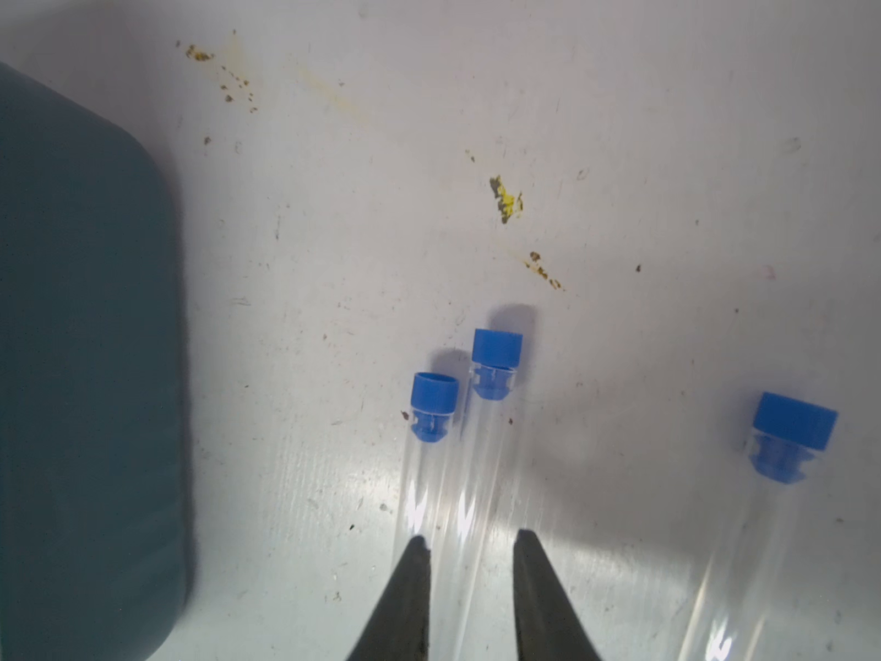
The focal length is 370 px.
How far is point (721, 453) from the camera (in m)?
0.11
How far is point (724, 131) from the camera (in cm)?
10.5
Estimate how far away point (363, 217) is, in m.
0.14
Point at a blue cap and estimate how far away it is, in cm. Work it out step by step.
Pixel: (496, 345)
Endpoints: (473, 346), (520, 352)
Span in pixels = sqrt((520 - 473)^2 + (352 - 346)^2) = 47 px
Physical span: about 1.5 cm
Distance from the camera = focal length * physical span / span in pixels = 370 * 1.5 / 47 = 11.8 cm
